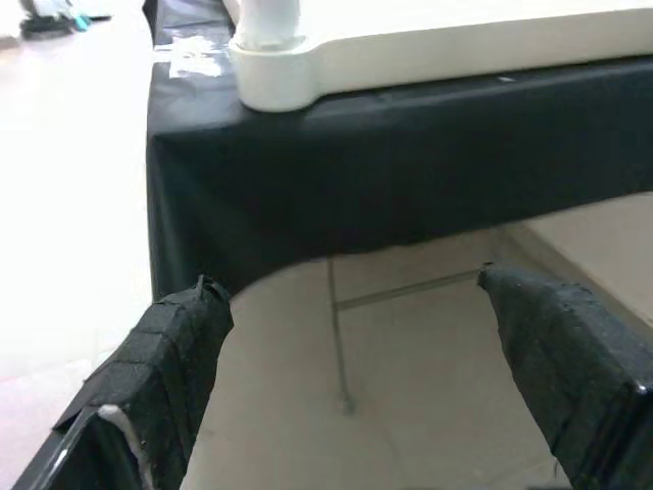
Camera-to-black mat at x=407, y=174 range, in millimeters? ~318 mm
Tell me the distance from the camera to the surface at x=435, y=143. I need it in millimeters. ~314 mm
What depth does the camera see the surface at x=206, y=284 at, in millimeters? ~103 mm
How far are the black mat at x=407, y=174 and the surface at x=21, y=386 from each other, in millimeters? ~1046 mm
Are the camera and the surface at x=590, y=387 less than 100 mm apart? yes
Looking at this photo, would you say the surface at x=401, y=123 is nearer to the camera than the surface at x=21, y=386? yes
So how far away from us is the surface at x=259, y=145 in this picture, in millimeters? ~273 mm
